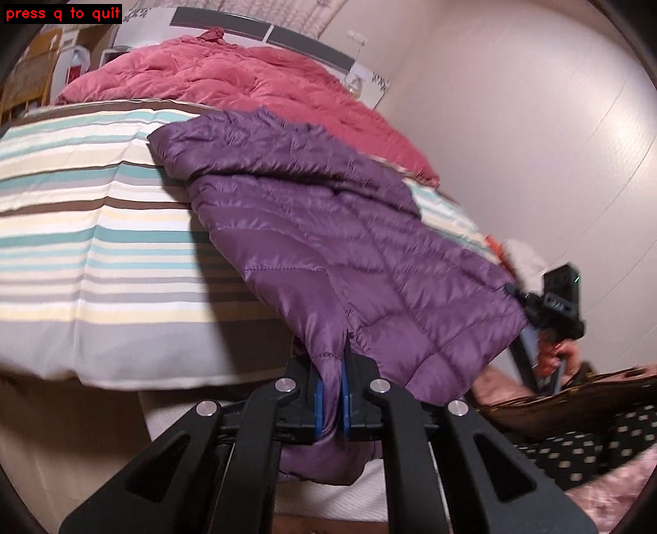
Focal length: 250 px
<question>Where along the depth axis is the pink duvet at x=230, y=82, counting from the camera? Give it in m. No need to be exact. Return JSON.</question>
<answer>{"value_m": 0.66}</answer>
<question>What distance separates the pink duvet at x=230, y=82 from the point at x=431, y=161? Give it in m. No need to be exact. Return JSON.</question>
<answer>{"value_m": 1.67}</answer>
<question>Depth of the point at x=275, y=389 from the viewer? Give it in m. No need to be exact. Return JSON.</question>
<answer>{"value_m": 0.08}</answer>
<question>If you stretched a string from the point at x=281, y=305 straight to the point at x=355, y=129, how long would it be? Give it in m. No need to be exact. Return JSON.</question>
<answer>{"value_m": 1.09}</answer>
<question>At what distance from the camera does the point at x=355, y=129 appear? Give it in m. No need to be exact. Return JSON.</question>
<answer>{"value_m": 0.99}</answer>
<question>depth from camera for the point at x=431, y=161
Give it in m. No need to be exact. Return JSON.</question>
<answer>{"value_m": 1.81}</answer>
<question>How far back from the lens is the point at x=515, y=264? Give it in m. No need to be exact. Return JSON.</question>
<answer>{"value_m": 0.99}</answer>
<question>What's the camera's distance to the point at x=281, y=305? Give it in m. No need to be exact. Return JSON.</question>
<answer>{"value_m": 0.12}</answer>
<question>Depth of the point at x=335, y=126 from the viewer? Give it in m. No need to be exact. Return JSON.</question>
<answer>{"value_m": 0.83}</answer>
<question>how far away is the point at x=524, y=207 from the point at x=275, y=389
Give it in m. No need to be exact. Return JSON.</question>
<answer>{"value_m": 1.73}</answer>
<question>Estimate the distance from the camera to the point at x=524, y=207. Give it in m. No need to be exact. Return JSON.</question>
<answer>{"value_m": 1.19}</answer>
